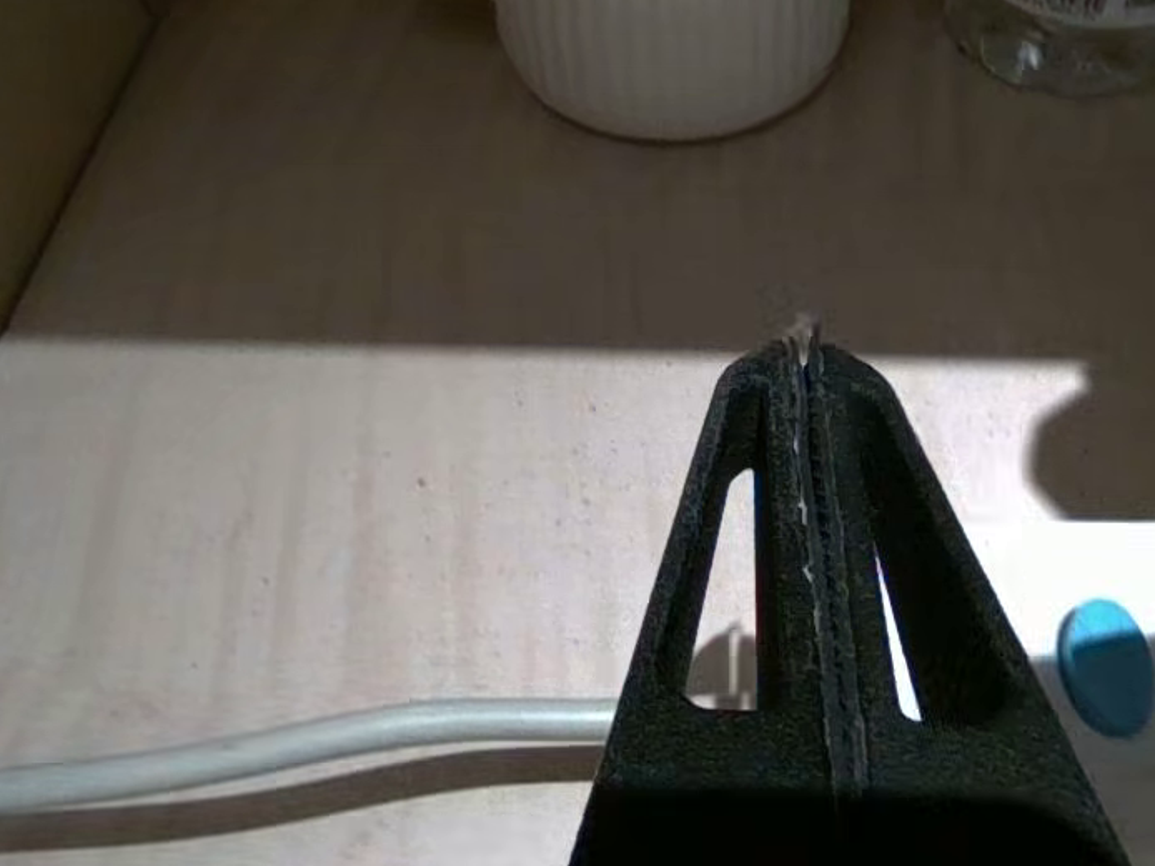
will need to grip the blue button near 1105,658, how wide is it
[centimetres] 1.6
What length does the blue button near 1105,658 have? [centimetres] 2.5
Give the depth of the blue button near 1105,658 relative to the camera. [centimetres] 19.0
